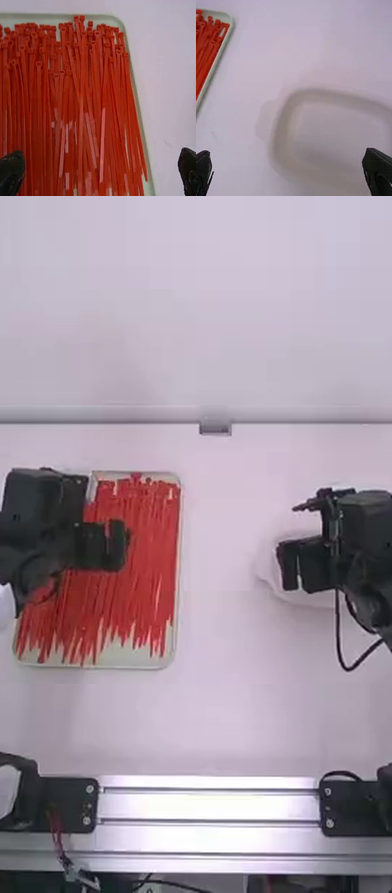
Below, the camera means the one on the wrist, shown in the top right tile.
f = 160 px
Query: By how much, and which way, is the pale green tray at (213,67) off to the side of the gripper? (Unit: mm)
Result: Left 145 millimetres.
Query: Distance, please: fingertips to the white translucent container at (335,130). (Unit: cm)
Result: About 18.0 centimetres.
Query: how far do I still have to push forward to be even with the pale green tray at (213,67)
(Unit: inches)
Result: About 9.3 inches.
